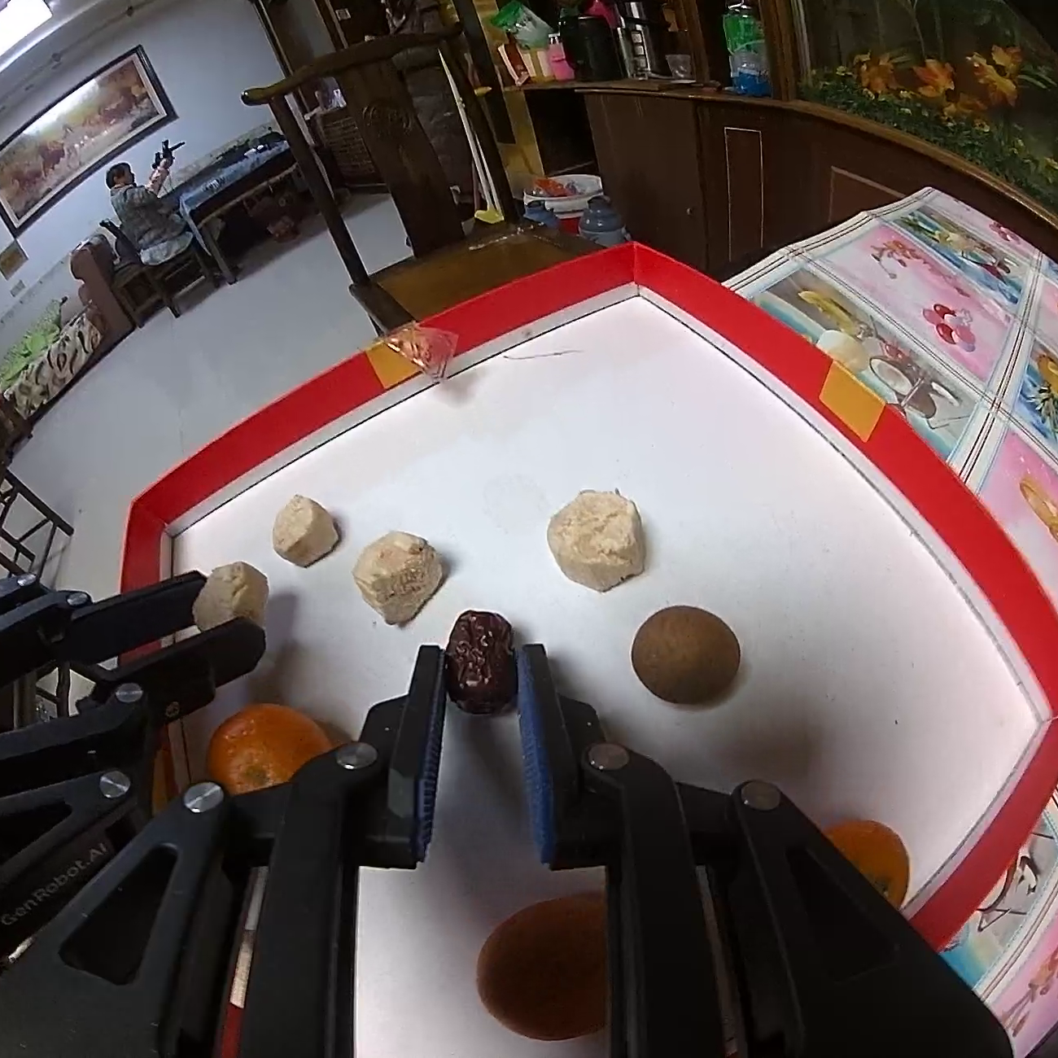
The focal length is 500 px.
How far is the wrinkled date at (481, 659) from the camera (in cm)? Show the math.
Physical size ≈ 2.6 cm
Edge pixels: (481, 611), (481, 713)
Apparent size = 713 - 611 = 102 px
Depth = focal length · physical size / apparent size = 500 · 2.6 / 102 = 12.7 cm
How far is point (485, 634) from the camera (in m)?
0.124
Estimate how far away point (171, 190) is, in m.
2.564
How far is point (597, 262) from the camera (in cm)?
19.7
